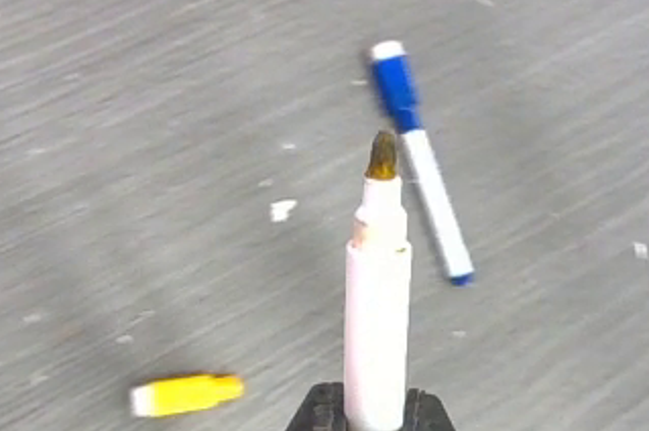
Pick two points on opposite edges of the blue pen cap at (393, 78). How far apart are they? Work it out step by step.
Actual span ≈ 3.9 cm
Opposite edges: (384, 41), (406, 130)
Span in pixels = √((406 − 384)² + (130 − 41)²) = 92 px
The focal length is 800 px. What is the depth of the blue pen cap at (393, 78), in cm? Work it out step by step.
Depth = focal length × actual span / span in pixels = 800 × 3.9 / 92 = 33.9 cm
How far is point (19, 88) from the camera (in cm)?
30.0
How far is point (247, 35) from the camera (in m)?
0.332
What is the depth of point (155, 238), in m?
0.315
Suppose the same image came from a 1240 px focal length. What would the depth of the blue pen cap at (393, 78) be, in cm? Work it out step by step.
Depth = focal length × actual span / span in pixels = 1240 × 3.9 / 92 = 52.6 cm
